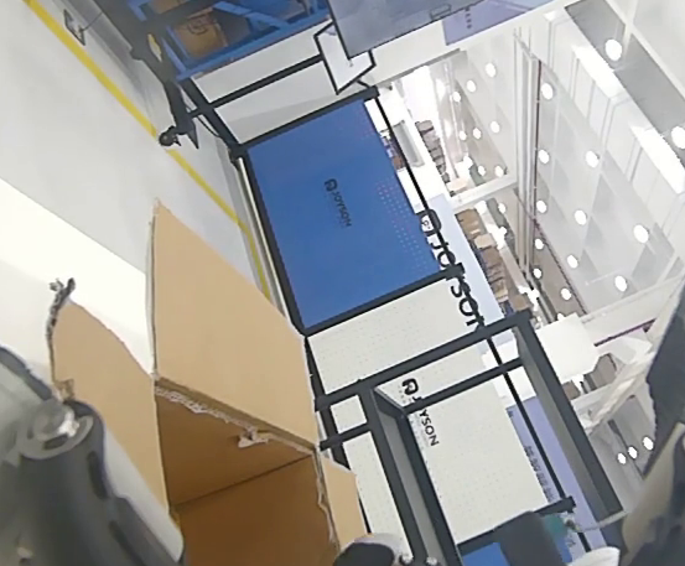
Question: what depth is the box located at 223,384 at
A: 0.11 m
B: 0.22 m
C: 0.43 m
D: 0.06 m
Answer: C

Question: what depth is pixel 477,150 at
A: 7.61 m
B: 2.16 m
C: 4.05 m
Answer: A

Question: what depth is pixel 559,297 at
A: 8.27 m
B: 3.92 m
C: 17.45 m
D: 36.81 m
Answer: A

Question: what depth is pixel 544,472 at
A: 3.11 m
B: 5.93 m
Answer: A

Question: what depth is pixel 348,197 at
A: 6.77 m
B: 1.32 m
C: 2.28 m
D: 3.93 m
Answer: D

Question: what depth is pixel 290,183 at
A: 4.09 m
B: 7.70 m
C: 2.17 m
Answer: A

Question: So how far away from us is pixel 477,178 in this picture?
A: 7.67 m
B: 4.45 m
Answer: A

